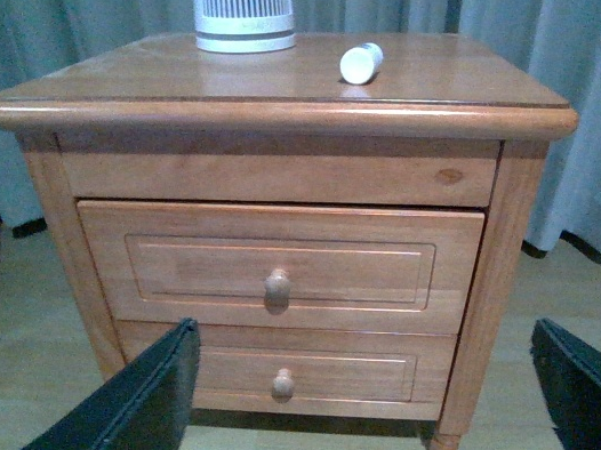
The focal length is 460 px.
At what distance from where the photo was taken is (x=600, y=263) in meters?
1.000

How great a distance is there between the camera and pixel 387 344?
0.491 m

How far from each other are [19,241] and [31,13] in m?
0.543

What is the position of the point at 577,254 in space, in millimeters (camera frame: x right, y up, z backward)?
(656, -69, -1034)

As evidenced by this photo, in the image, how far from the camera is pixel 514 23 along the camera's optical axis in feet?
2.724

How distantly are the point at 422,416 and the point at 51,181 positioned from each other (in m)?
0.490

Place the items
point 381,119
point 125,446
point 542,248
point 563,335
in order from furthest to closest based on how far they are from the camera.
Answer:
point 542,248, point 381,119, point 563,335, point 125,446

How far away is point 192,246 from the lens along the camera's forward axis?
0.446 m

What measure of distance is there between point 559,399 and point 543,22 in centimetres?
89.2

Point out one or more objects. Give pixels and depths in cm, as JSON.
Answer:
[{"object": "nightstand", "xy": [280, 184], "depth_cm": 40.2}]

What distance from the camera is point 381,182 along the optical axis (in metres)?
0.390

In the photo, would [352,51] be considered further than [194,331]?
Yes

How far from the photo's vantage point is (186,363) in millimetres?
89

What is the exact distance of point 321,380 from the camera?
1.754 ft

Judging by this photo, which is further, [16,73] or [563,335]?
[16,73]

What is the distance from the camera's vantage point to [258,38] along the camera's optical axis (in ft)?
1.824

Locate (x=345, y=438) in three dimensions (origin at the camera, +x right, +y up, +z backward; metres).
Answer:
(0.066, -0.313, -0.656)

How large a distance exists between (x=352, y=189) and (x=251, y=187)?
89mm
